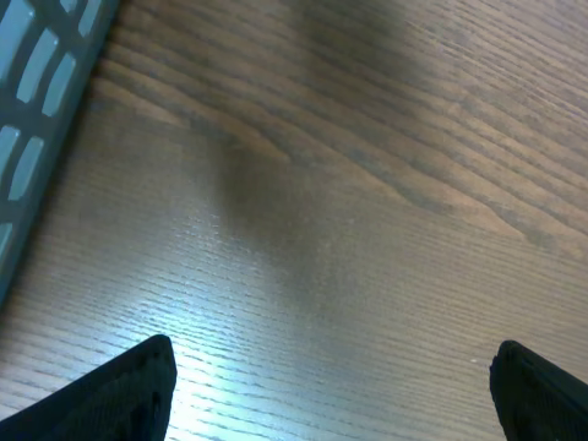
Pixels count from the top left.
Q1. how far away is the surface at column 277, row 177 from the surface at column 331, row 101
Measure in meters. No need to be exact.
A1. ~0.06 meters

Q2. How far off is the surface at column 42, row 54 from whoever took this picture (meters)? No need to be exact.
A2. The camera is 0.15 meters from the surface at column 42, row 54.

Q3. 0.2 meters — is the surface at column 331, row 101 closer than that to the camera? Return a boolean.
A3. false

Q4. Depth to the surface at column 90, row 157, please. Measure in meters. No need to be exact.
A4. I'd estimate 0.22 meters.

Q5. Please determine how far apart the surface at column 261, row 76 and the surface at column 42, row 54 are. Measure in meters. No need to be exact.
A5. About 0.11 meters, straight-line.

